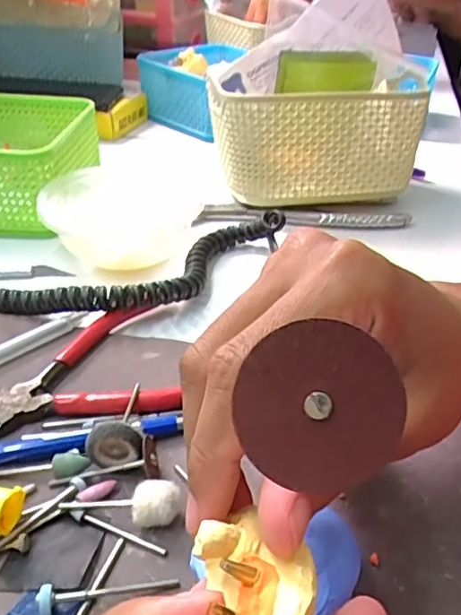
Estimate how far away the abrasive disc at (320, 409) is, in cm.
10.8
